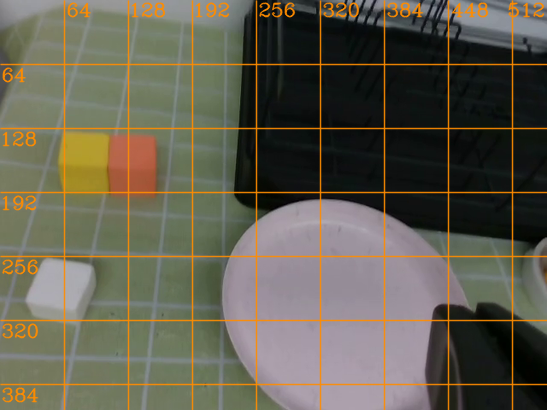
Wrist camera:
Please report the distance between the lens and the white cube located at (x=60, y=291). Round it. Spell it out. Thirty-four centimetres
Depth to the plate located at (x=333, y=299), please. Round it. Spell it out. Forty-one centimetres
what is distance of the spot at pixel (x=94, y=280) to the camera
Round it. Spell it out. Thirty-seven centimetres
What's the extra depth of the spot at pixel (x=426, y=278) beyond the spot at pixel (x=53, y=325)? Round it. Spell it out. Eight centimetres
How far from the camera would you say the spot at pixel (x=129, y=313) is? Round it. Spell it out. Thirty-seven centimetres
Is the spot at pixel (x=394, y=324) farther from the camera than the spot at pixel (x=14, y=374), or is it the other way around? The spot at pixel (x=394, y=324)
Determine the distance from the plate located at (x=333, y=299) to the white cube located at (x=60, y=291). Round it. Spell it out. Twenty centimetres
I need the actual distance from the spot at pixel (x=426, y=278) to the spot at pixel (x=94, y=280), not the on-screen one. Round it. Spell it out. Twenty-six centimetres
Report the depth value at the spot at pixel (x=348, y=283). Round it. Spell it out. Forty-two centimetres
